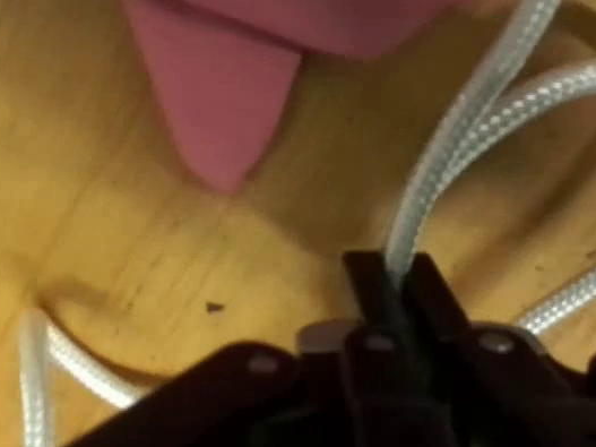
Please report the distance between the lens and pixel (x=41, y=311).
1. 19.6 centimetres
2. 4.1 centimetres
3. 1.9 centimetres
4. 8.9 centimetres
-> 1. 19.6 centimetres
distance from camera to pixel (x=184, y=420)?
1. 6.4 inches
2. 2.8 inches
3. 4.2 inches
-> 3. 4.2 inches
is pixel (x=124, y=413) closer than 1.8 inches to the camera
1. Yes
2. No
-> 2. No
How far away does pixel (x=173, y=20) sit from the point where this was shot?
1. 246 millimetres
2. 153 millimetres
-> 2. 153 millimetres
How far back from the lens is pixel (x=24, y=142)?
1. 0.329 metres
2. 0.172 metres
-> 2. 0.172 metres
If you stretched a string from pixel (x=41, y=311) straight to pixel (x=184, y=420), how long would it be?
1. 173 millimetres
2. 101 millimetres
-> 2. 101 millimetres
